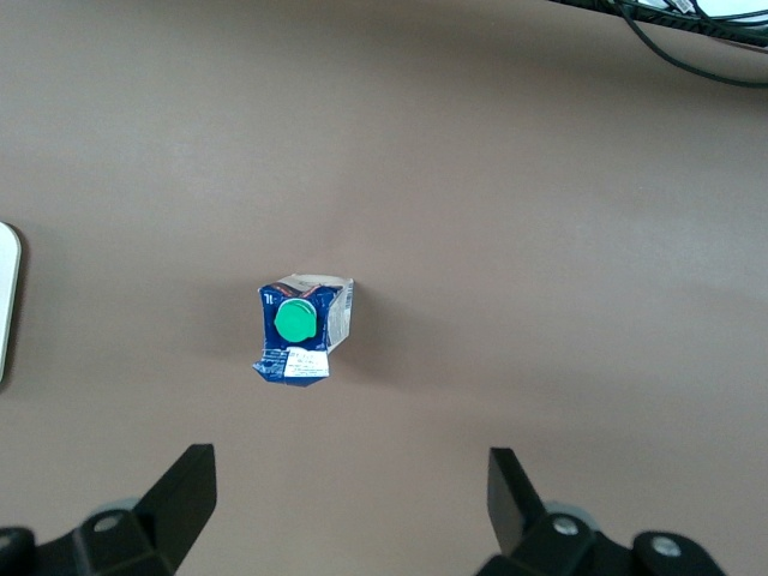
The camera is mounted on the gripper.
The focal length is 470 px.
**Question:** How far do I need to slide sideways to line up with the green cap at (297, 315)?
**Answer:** About 5.7 cm left, I think.

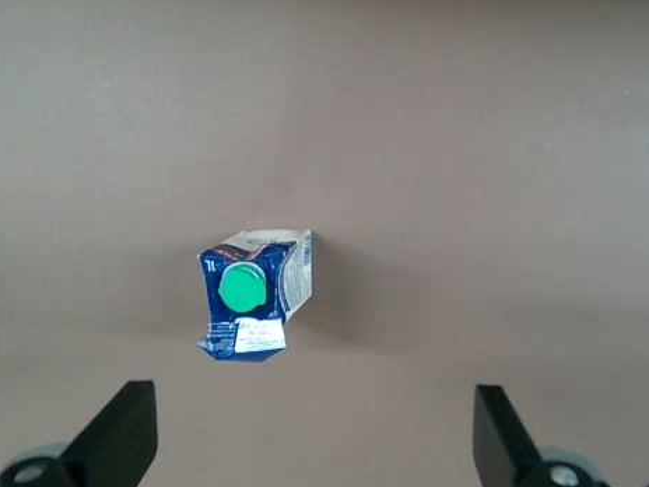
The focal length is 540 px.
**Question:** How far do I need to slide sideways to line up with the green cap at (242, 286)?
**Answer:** About 6.5 cm left, I think.

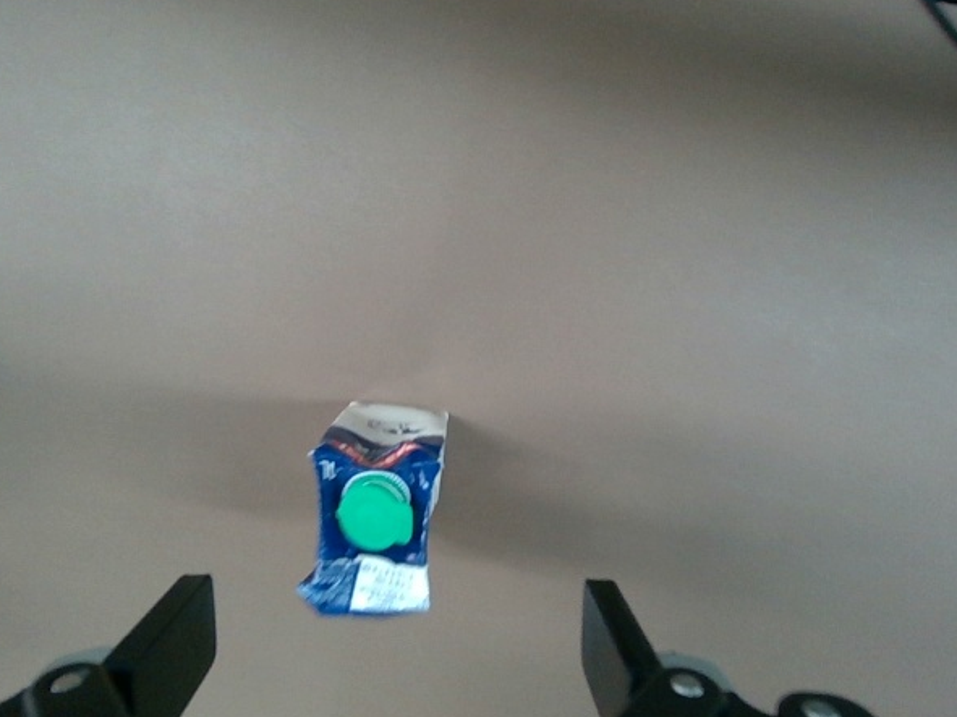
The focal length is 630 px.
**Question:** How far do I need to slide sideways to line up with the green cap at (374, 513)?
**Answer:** About 2.2 cm left, I think.

